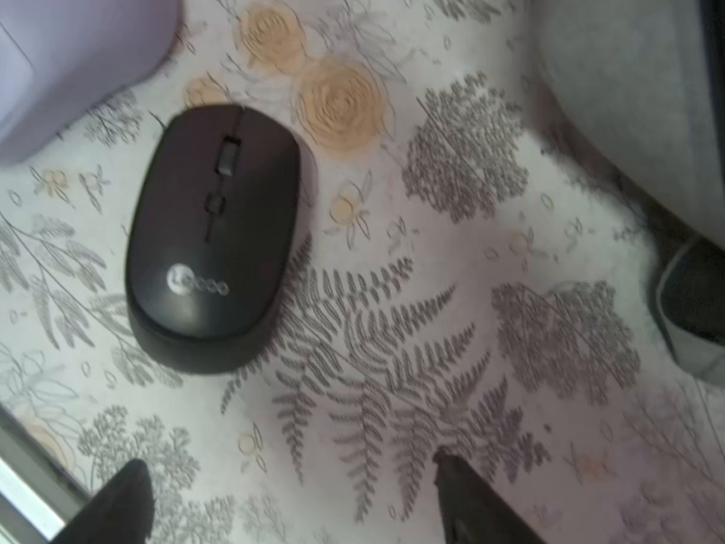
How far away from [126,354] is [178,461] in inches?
1.81

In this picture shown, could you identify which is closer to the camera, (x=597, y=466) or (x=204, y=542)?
(x=204, y=542)

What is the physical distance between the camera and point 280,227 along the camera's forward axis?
13.7 centimetres

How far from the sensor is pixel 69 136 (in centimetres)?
13.6

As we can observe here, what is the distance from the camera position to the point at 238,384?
150mm

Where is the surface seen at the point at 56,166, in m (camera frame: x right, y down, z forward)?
(-0.126, -0.041, 0.135)

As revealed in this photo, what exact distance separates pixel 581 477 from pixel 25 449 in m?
0.237

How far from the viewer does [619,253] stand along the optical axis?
20.0 cm

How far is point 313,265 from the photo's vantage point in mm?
162

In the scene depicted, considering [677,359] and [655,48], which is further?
[677,359]

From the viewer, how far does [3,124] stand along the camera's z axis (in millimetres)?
111

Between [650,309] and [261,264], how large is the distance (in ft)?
0.600

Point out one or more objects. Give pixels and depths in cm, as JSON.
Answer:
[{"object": "black mouse", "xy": [215, 237], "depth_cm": 12.5}]

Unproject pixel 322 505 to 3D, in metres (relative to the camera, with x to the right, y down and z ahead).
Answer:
(-0.018, 0.092, 0.157)

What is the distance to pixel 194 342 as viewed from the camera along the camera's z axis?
0.121 m

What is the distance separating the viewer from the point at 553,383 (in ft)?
0.617

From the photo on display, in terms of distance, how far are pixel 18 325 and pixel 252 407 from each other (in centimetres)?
10.0

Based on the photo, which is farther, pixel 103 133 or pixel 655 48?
pixel 103 133
